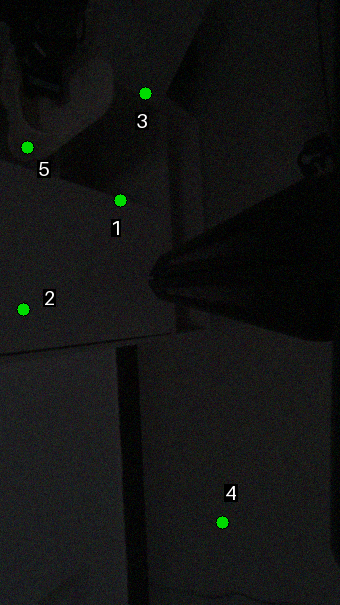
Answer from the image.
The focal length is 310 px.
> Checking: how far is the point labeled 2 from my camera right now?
13.9 inches
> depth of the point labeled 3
20.7 inches
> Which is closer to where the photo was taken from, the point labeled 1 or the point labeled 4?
the point labeled 1
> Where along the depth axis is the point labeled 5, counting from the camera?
15.3 inches
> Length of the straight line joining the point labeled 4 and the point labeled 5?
30.1 inches
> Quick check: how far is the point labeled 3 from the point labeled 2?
16.9 inches
